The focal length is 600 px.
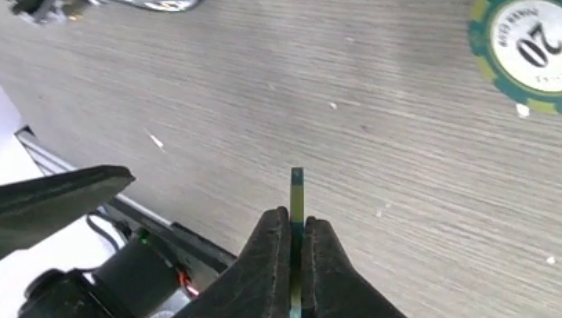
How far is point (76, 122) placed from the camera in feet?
1.670

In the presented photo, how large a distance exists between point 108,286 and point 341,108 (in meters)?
0.347

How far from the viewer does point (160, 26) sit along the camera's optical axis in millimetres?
289

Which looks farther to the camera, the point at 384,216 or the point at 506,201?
the point at 384,216

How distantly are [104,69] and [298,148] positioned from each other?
0.567ft

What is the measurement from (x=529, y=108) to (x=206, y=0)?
139 mm

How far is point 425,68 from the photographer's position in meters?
0.182

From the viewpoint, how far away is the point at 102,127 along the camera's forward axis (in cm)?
46.5

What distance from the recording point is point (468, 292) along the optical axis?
24.7 centimetres

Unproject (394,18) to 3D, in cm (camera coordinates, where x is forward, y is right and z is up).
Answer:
(17.8, 3.4, 4.2)

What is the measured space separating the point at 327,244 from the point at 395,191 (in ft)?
0.407

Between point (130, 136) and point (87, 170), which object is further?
point (130, 136)

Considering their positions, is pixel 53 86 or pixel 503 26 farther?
pixel 53 86

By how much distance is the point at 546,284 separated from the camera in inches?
8.14

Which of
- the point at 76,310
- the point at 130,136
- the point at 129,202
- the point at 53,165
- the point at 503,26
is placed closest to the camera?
the point at 503,26

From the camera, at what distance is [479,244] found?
0.219 metres

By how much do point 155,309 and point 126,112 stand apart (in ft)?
0.642

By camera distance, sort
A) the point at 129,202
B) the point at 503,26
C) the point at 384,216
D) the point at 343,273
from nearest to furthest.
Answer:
1. the point at 343,273
2. the point at 503,26
3. the point at 384,216
4. the point at 129,202

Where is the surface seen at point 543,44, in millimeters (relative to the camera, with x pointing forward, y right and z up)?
(144, 65, 28)

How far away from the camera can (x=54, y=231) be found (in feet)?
0.697

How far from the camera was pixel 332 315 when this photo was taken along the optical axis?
0.272 feet

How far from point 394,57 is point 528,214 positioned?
0.221 ft

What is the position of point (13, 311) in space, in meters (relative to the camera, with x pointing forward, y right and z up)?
(0.790, -0.348, -0.199)
